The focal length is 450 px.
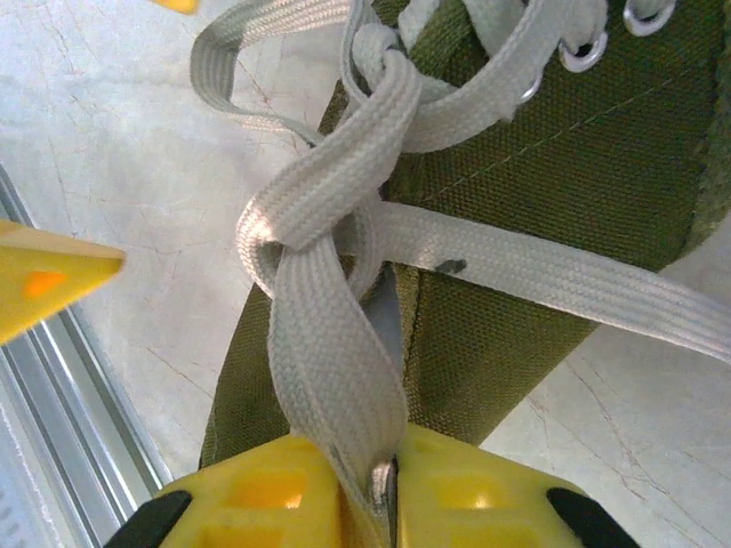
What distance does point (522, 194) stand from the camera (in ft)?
0.258

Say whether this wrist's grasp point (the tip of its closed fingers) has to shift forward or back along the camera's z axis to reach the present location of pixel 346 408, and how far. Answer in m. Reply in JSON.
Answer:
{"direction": "back", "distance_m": 0.029}

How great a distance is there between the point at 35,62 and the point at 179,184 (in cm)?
12.4

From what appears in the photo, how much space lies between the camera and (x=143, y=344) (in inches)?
8.31

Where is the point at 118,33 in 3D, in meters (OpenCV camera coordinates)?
(-0.112, -0.112, 0.205)

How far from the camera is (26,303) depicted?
0.077m

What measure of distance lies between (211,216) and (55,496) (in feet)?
0.640

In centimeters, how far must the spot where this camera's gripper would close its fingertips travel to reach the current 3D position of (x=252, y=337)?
4.9

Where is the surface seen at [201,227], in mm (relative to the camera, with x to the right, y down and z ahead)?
(-67, -20, 189)

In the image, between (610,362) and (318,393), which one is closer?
(318,393)

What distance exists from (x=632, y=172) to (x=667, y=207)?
0.011 metres

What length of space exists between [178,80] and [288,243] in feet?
0.529

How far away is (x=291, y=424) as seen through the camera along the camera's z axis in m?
0.067

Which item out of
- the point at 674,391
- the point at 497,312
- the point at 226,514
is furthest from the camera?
the point at 674,391

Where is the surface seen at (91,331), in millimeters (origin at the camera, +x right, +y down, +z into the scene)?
(-138, 29, 228)

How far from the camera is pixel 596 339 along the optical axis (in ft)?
0.414

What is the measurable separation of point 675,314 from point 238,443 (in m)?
0.110

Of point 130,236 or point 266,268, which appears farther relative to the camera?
point 130,236

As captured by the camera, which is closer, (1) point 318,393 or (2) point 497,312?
(1) point 318,393

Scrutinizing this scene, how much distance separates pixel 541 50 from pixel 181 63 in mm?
169

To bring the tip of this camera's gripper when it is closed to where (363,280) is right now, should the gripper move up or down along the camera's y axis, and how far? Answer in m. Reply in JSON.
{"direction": "up", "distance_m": 0.034}

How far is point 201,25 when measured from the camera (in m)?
0.182

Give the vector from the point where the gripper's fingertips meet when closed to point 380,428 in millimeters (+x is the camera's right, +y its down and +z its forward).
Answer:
(2, -13, -27)

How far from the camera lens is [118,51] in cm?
20.5

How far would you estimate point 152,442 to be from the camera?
21.3cm

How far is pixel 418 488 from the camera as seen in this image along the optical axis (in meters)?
0.065

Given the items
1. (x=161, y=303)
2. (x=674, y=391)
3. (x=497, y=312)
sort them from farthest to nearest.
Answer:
1. (x=161, y=303)
2. (x=674, y=391)
3. (x=497, y=312)
